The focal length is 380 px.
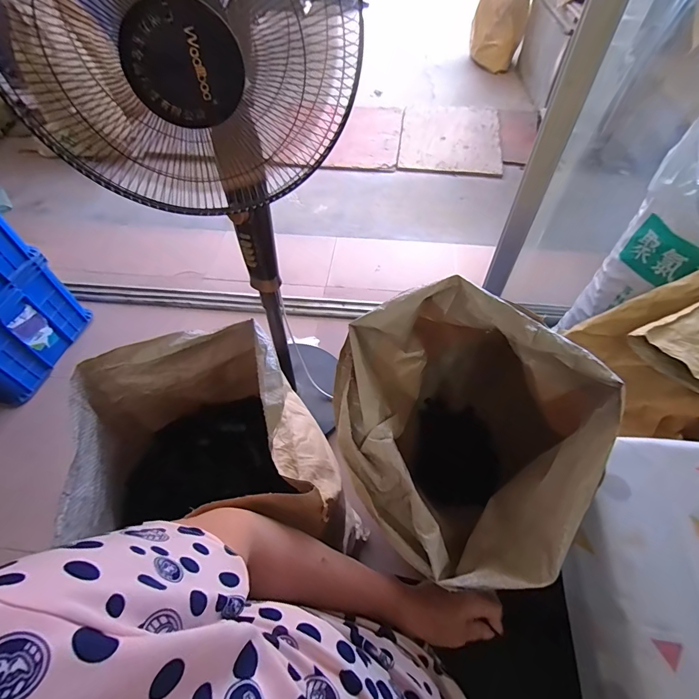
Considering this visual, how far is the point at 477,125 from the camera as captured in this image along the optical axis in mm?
2043

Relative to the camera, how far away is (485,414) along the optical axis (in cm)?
90.8

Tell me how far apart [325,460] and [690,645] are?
0.451 metres

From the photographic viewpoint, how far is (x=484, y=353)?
915 millimetres

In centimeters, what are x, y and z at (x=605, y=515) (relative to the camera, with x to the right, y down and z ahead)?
(29.4, 19.0, 43.8)

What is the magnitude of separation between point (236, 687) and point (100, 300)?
1509mm

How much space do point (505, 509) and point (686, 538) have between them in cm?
18.7

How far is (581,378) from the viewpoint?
0.437 meters

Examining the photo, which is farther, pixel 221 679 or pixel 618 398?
pixel 618 398

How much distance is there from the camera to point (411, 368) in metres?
0.618

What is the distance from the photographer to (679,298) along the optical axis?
73.3cm

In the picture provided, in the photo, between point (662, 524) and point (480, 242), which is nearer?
point (662, 524)

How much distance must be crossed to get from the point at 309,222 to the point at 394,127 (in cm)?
83.6

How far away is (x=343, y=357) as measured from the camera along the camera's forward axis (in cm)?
55.8

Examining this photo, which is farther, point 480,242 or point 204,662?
point 480,242

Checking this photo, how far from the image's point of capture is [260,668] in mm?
225

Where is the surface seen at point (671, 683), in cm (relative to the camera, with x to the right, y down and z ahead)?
(29.6, 30.7, 35.0)

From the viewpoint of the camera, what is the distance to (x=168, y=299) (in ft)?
4.689

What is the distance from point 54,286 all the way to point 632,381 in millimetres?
1627

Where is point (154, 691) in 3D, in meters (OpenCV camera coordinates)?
(-0.086, 0.151, 0.168)

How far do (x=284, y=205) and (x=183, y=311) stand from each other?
0.658 m

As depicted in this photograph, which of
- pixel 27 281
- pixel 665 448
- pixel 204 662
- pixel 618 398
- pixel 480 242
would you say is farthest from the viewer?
pixel 480 242

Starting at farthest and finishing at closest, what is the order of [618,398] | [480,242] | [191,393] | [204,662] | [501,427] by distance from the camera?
1. [480,242]
2. [501,427]
3. [191,393]
4. [618,398]
5. [204,662]
